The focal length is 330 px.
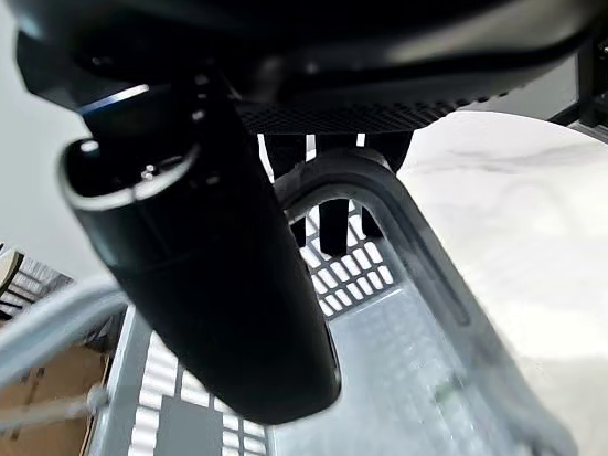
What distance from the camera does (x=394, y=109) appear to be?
66 millimetres

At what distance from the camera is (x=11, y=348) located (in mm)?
73

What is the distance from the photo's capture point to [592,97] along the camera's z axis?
2.494 feet

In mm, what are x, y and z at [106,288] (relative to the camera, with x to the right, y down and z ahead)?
(-42, 13, 72)

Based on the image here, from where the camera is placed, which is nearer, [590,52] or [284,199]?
[284,199]

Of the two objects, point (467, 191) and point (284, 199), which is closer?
point (284, 199)

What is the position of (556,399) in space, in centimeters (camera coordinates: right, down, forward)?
(20.8, 14.1, 26.6)

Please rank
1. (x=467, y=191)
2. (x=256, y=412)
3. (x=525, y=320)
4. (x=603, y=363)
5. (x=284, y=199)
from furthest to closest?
1. (x=467, y=191)
2. (x=525, y=320)
3. (x=603, y=363)
4. (x=284, y=199)
5. (x=256, y=412)

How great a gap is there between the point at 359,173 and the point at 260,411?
0.063m

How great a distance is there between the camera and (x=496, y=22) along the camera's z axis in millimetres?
50

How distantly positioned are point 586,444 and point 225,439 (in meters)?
0.277

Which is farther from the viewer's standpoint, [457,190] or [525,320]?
[457,190]

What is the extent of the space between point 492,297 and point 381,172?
32.3cm

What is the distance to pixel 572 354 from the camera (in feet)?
0.910

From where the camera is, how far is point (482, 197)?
0.432 meters

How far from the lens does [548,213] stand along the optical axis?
0.367 metres

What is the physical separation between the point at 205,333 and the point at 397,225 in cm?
5.8

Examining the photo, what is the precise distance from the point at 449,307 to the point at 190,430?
23.9 cm

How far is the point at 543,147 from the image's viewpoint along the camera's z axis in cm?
42.1

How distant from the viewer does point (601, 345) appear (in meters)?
0.270

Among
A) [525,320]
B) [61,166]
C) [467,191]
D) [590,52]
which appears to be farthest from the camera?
[590,52]

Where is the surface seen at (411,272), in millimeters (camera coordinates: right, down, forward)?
(30, 12, 92)
